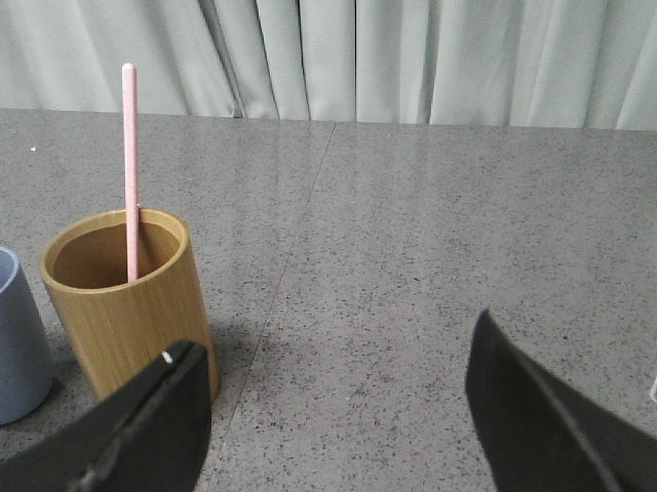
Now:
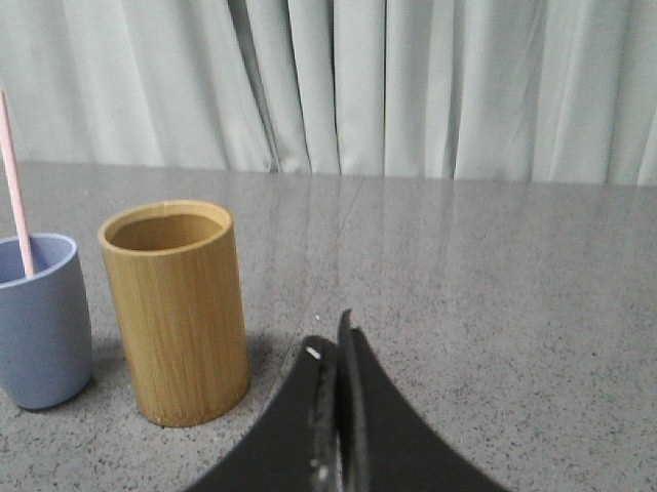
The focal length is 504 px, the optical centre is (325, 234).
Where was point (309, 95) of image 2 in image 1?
[273, 34]
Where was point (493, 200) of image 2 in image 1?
[469, 151]
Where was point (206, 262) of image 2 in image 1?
[161, 290]
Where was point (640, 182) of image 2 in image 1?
[619, 126]
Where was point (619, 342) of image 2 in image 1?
[590, 323]
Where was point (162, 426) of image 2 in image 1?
hidden
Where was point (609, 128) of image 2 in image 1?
[591, 70]
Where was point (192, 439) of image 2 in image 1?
hidden
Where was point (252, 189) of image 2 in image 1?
[215, 141]
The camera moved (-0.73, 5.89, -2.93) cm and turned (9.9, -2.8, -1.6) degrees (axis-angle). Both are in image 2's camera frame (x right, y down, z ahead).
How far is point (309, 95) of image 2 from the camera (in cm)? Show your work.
Same point in image 1: (273, 34)
Lens distortion: small
With the camera's turn undone = (273, 34) rotated by (-9.9, 2.8, 1.6) degrees = (304, 129)
Shift in y = 129 - 95 = 34 px
Pixels from centre = 129 - 234 = -105 px
Depth = (focal length * move down - pixels from centre * move ahead) / shift = (504 * 5.89 - (-105) * (-2.93)) / 34 = (2968.56 - 307.65) / 34 = 2660.91 / 34 = 78.3 cm
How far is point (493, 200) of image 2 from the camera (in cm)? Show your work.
Same point in image 1: (469, 151)
Lens distortion: small
With the camera's turn undone = (469, 151) rotated by (-9.9, 2.8, 1.6) degrees = (495, 243)
Shift in y = 243 - 200 = 43 px
Pixels from centre = 243 - 234 = 9 px
Depth = (focal length * move down - pixels from centre * move ahead) / shift = (504 * 5.89 - 9 * (-2.93)) / 43 = (2968.56 - (-26.37)) / 43 = 2994.93 / 43 = 69.6 cm
